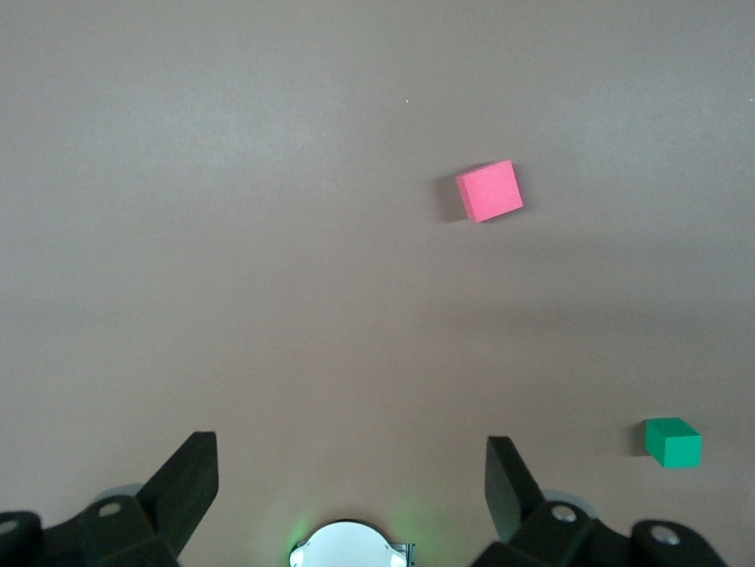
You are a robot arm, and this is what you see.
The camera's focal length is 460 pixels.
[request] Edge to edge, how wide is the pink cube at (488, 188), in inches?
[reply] Somewhere near 2.6in.
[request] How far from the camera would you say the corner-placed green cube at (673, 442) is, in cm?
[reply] 63.4cm or so.
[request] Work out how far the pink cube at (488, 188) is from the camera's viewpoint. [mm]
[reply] The pink cube at (488, 188) sits about 550mm away.
